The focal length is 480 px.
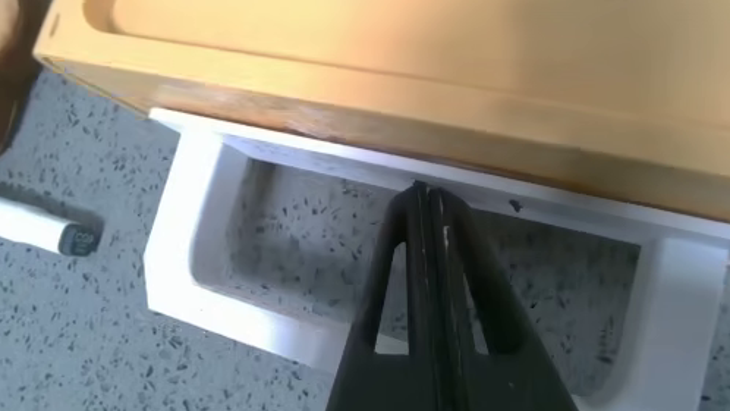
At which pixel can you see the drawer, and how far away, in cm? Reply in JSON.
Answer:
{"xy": [510, 44], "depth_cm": 9.0}

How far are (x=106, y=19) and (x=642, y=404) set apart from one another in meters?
0.151

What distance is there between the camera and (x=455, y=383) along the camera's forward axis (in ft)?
0.232

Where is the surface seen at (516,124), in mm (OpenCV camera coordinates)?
(27, -14, 82)

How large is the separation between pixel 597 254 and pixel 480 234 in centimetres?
6.3

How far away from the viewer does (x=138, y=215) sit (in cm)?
19.9

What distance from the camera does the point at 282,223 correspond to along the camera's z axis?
0.587 ft

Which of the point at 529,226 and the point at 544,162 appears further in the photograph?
the point at 529,226

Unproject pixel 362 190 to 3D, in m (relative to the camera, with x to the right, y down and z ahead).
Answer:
(-0.001, -0.005, 0.173)

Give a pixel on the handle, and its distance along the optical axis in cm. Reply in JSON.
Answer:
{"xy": [266, 333], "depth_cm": 12.7}

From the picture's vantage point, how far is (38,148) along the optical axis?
0.222m

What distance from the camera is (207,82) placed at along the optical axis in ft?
0.340

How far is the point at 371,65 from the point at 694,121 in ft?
0.192

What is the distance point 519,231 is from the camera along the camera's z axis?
0.504 feet

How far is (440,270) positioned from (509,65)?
4.1 centimetres

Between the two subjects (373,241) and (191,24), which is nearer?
(191,24)

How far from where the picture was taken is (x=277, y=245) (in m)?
0.178

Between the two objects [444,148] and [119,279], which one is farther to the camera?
[119,279]

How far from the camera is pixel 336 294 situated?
167 millimetres
